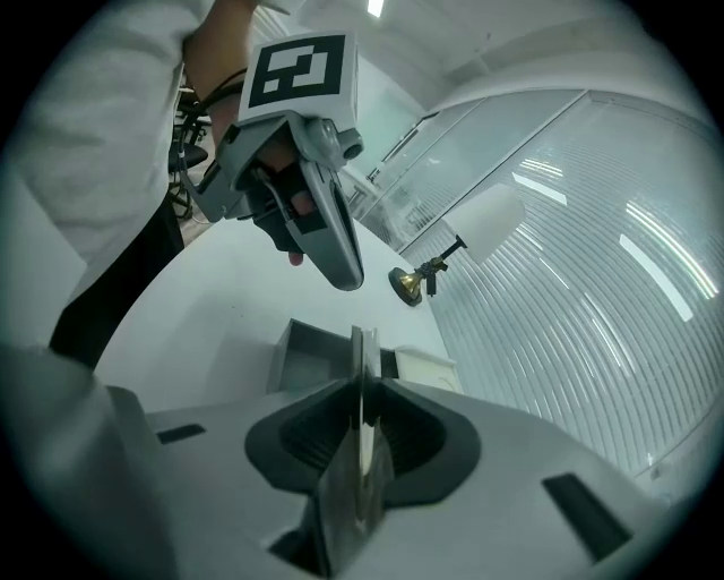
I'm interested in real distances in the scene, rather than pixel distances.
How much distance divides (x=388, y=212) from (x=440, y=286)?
110.1 centimetres

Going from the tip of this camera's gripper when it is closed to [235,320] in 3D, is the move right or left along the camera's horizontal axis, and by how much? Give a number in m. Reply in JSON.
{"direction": "left", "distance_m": 0.126}

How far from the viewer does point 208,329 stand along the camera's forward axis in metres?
0.13

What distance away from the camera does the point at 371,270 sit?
0.44 meters

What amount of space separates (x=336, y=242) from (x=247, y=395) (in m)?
0.15

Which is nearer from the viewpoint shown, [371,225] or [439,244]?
[439,244]

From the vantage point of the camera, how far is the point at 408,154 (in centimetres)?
174.6

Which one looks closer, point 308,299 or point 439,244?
point 308,299

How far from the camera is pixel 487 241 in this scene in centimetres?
32.8

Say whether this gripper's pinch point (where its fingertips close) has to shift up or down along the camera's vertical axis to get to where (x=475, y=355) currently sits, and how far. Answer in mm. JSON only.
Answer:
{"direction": "down", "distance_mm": 120}

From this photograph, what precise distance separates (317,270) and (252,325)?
0.510 ft

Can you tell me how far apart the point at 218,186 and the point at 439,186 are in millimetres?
1221

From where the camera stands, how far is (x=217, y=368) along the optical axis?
0.12 metres

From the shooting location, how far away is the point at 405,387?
3.42 inches

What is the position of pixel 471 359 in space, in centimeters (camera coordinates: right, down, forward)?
(30.2, 18.7, 41.1)

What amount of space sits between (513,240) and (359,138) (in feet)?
1.97

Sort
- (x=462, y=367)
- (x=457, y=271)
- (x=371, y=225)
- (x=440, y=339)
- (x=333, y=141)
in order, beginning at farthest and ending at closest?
(x=371, y=225)
(x=457, y=271)
(x=440, y=339)
(x=462, y=367)
(x=333, y=141)

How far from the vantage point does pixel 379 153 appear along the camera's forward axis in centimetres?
243.1

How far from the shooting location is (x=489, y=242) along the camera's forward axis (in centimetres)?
32.8

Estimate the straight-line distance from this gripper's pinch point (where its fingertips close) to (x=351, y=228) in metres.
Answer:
0.12

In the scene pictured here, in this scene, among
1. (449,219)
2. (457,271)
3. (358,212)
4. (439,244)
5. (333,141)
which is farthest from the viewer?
(358,212)

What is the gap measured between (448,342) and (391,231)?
3.156ft

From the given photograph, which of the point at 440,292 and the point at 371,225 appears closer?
the point at 440,292

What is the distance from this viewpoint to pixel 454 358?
0.45 m

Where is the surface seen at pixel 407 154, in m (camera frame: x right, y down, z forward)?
(0.568, -1.735, 1.773)

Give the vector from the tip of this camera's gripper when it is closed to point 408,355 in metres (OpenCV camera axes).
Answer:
(0.062, 0.021, 0.086)

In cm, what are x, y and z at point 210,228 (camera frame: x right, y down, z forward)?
(-21.6, -9.2, 18.8)
